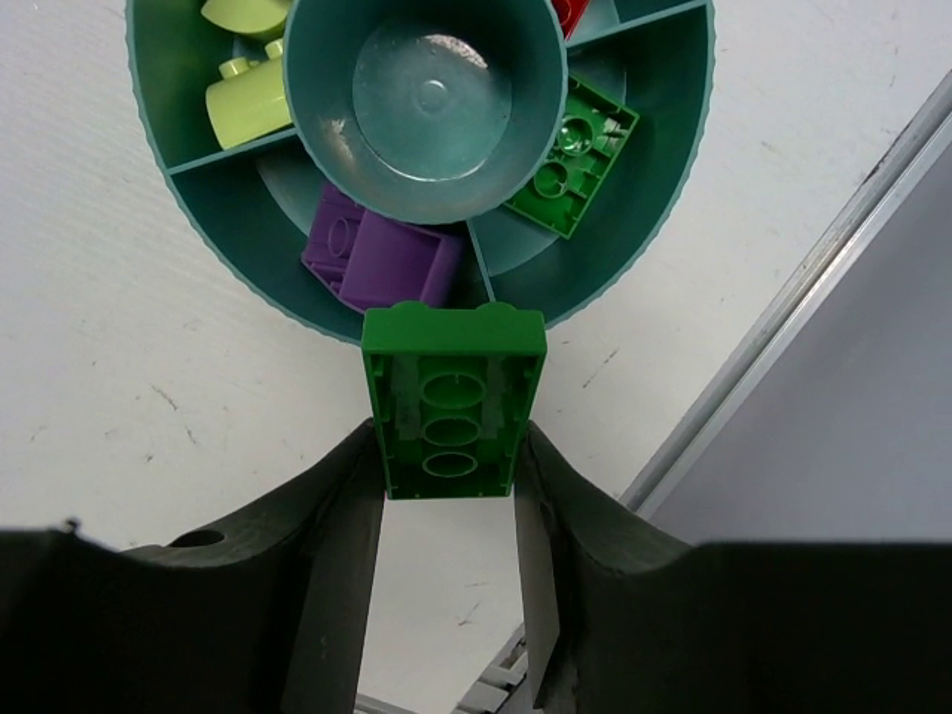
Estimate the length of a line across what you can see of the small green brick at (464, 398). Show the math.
Actual size ~ 3.1 cm
Edges: (372, 401), (533, 397)
Size in pixels = sqrt((533 - 372)**2 + (401 - 397)**2) = 161 px
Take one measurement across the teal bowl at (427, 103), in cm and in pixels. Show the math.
Actual size ~ 6.1 cm
Edges: (292, 112), (561, 112)
Size in pixels = 561 - 292 = 269 px
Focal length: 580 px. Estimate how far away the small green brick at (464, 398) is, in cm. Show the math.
Depth = focal length * actual size / size in pixels = 580 * 3.1 / 161 = 11.2 cm
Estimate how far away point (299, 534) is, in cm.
7.7
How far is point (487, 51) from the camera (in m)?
0.20
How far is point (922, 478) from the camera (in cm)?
23.8
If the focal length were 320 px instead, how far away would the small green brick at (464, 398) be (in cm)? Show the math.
Depth = focal length * actual size / size in pixels = 320 * 3.1 / 161 = 6.2 cm
